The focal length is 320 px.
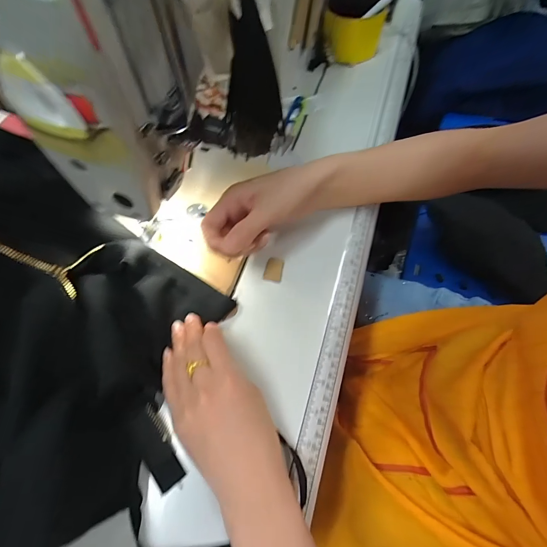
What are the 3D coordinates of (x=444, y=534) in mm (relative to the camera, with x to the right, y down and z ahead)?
(181, 277, 331)

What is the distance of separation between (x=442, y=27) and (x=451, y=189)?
2.525ft

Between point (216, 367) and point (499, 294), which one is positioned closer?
point (216, 367)

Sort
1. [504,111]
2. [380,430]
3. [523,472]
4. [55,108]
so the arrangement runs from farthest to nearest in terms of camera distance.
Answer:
[504,111] > [380,430] > [523,472] > [55,108]

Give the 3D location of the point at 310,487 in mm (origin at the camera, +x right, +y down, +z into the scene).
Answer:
(29, 166, 240)

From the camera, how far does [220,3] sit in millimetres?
224

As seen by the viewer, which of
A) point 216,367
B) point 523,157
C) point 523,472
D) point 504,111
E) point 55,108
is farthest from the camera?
point 504,111

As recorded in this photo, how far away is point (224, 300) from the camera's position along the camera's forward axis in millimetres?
301

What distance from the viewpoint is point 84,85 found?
0.16 meters

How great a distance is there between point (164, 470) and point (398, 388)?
309 mm

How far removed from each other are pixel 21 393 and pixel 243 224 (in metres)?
0.20

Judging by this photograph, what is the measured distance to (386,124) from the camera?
445 millimetres

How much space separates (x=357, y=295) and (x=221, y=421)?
19.0cm

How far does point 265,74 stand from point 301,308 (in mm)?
194

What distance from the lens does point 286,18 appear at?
36.7 centimetres

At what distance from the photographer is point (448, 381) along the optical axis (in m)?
0.36

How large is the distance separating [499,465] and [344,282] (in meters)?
0.22

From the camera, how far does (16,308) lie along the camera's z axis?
248mm

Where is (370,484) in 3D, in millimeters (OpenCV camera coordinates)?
(116, 254, 375)

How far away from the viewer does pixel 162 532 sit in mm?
212

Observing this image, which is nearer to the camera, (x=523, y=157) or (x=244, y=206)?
(x=244, y=206)

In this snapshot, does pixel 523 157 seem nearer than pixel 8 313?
No

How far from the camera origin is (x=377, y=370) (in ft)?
1.60
